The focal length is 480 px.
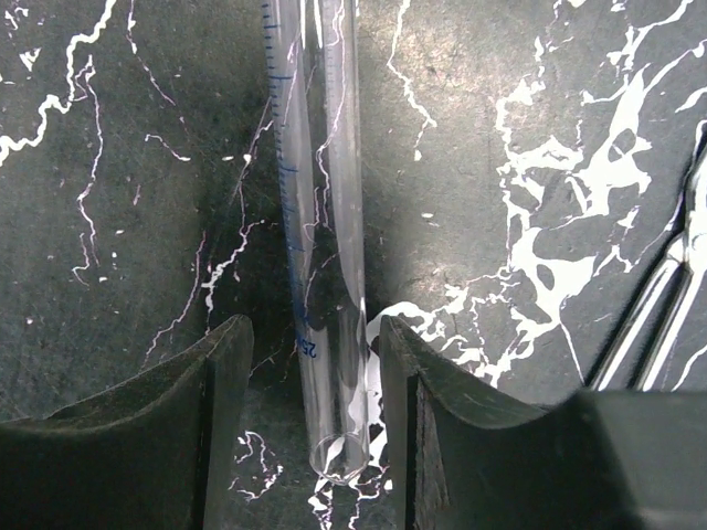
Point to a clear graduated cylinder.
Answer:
(319, 166)

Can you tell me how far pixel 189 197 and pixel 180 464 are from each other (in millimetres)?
81

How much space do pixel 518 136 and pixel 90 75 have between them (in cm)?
11.7

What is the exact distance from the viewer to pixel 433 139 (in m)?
0.134

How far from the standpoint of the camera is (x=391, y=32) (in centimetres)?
12.5

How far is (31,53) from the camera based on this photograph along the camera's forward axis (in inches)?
4.79

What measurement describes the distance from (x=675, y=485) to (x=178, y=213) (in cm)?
13.2

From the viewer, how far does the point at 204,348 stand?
110 millimetres

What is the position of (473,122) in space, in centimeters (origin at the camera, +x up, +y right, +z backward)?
(3.9, 3.3, -13.3)

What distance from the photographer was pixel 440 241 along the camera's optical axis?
0.145m

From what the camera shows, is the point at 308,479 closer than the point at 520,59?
No

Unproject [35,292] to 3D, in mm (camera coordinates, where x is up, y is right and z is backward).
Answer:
(-8, -99, -144)

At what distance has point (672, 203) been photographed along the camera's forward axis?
0.144 m

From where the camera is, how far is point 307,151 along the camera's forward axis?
13.3 centimetres

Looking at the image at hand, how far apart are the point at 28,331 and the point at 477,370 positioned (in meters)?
0.147

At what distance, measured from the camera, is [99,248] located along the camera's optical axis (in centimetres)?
14.1

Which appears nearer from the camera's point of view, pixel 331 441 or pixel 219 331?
pixel 219 331

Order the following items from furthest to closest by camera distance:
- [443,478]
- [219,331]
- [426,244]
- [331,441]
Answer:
[331,441], [426,244], [219,331], [443,478]
